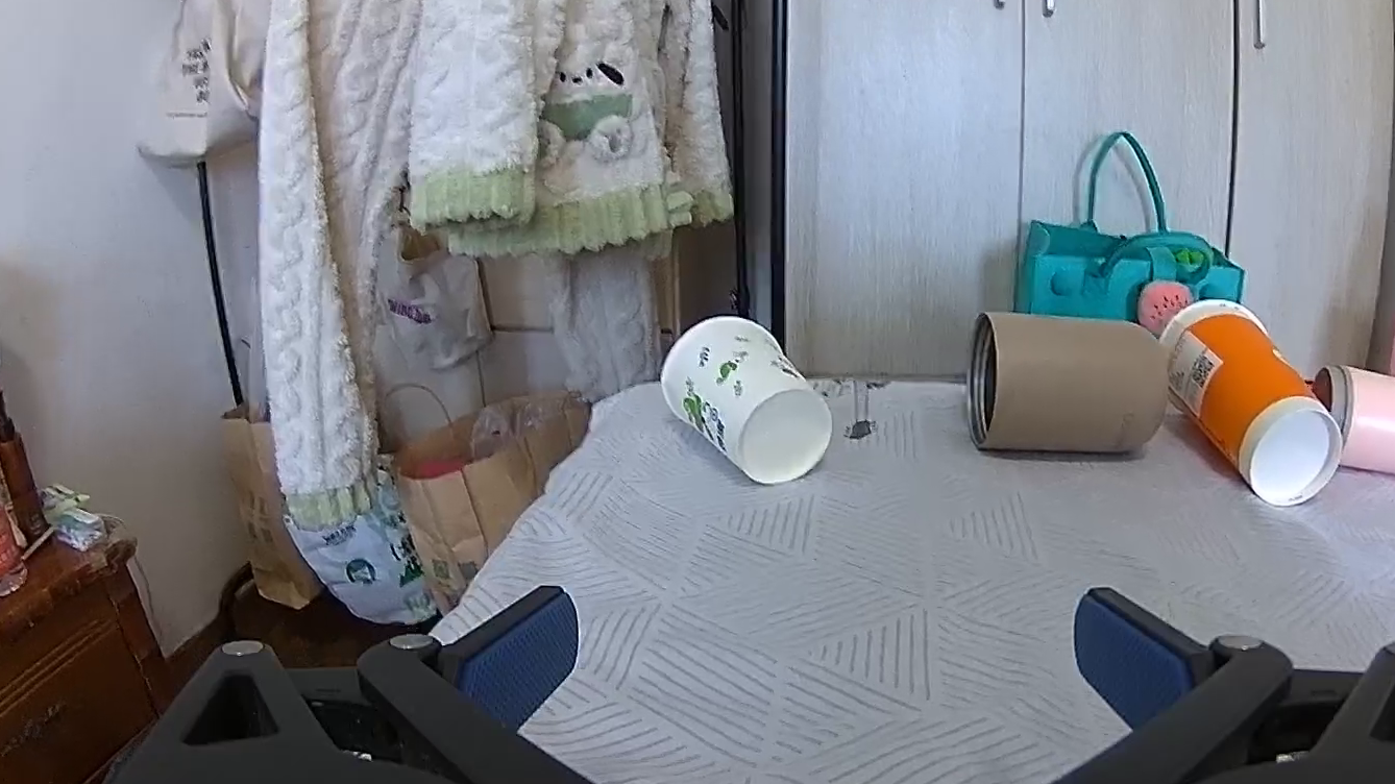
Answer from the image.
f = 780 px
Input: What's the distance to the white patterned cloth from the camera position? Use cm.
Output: 29.3 centimeters
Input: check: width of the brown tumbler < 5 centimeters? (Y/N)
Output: N
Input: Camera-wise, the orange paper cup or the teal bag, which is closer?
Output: the orange paper cup
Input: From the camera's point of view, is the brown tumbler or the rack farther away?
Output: the rack
